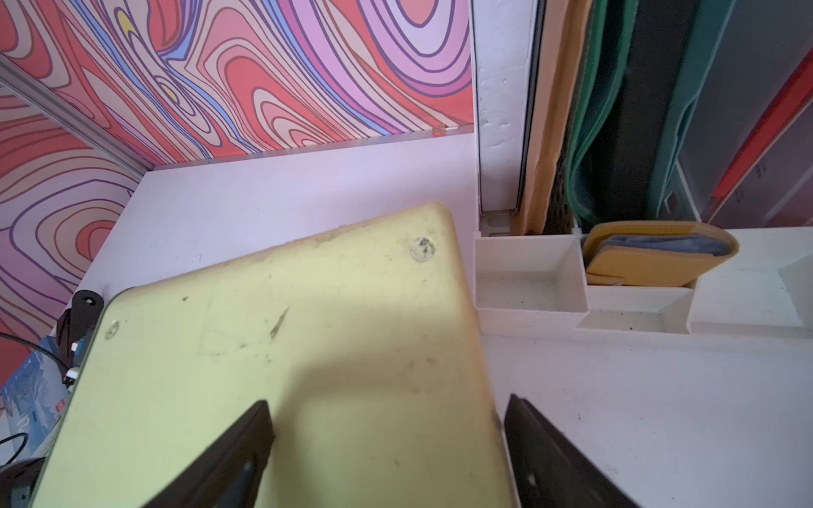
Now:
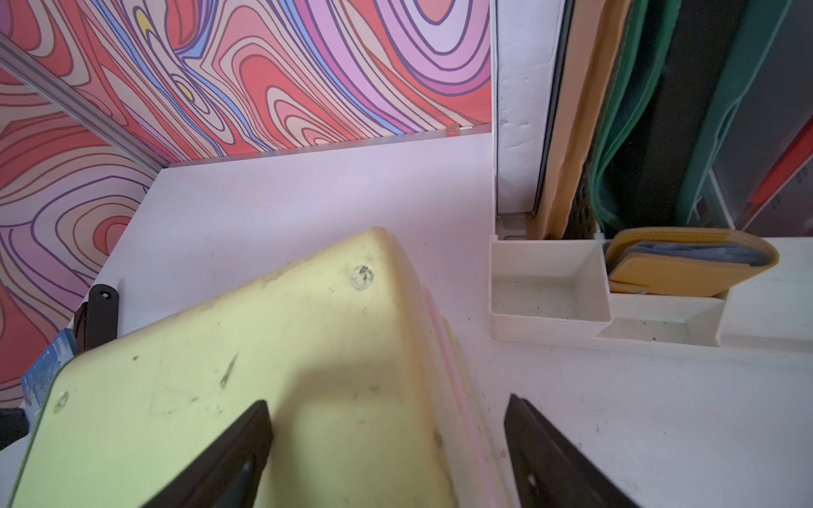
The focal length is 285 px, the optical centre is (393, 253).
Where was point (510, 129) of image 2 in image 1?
[491, 129]
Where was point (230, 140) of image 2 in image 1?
[217, 142]
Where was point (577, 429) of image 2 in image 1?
[560, 417]
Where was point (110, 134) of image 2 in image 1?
[92, 137]
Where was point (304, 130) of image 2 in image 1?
[291, 131]
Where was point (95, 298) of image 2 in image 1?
[79, 304]
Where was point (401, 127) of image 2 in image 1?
[388, 128]
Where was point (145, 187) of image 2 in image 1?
[129, 190]
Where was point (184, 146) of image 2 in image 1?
[169, 149]
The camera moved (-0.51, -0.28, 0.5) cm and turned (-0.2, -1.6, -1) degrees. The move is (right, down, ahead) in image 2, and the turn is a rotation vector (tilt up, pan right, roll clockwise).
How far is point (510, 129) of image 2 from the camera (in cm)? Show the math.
Match in image 1: (491, 129)
Lens distortion: small, but non-square pixels can throw off triangulation
Depth ≈ 24.5 cm
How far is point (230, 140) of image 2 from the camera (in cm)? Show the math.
Match in image 1: (217, 142)
Lens distortion: small
Corrected for the turn = (217, 142) rotated by (0.2, 1.6, 1) degrees = (230, 140)
Parallax in x = 230 − 230 = 0 px, too small to triangulate
Depth ≈ 61.1 cm
